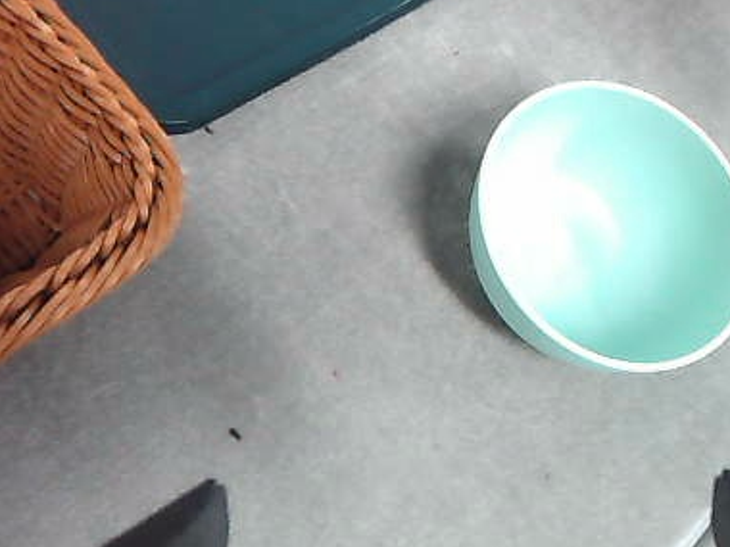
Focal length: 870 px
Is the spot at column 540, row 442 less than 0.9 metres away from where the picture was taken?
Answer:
Yes
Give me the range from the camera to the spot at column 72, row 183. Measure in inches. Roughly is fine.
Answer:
12 inches.
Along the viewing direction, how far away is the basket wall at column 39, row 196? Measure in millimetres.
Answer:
The basket wall at column 39, row 196 sits about 324 millimetres away.
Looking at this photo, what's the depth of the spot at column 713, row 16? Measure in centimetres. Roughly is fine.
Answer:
About 45 centimetres from the camera.
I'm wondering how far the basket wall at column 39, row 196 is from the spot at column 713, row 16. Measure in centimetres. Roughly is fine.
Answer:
34 centimetres or so.
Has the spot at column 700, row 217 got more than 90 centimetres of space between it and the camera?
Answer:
No
